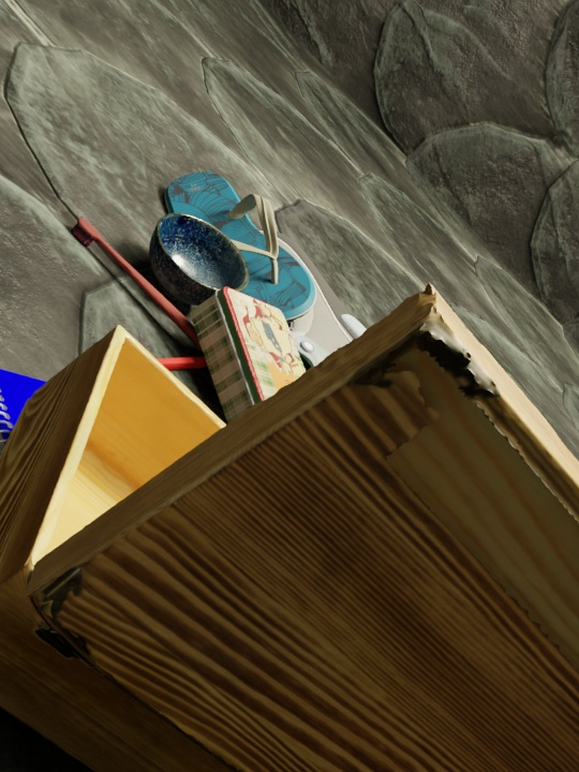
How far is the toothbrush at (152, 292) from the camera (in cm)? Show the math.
Edge pixels: (75, 224), (198, 343)
Physical span across the line of sight ≈ 17.1 cm
Apparent span = √((198 - 75)² + (343 - 224)²) = 171 px
Focal length ≈ 980 px
Distance from the camera = focal length × physical span / apparent span = 980 × 17.1 / 171 = 98.0 cm
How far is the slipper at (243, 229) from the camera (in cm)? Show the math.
Edge pixels: (184, 175), (310, 309)
Physical span across the line of sight ≈ 21.3 cm
Apparent span = √((310 - 184)² + (309 - 175)²) = 184 px
Distance from the camera = focal length × physical span / apparent span = 980 × 21.3 / 184 = 113.4 cm
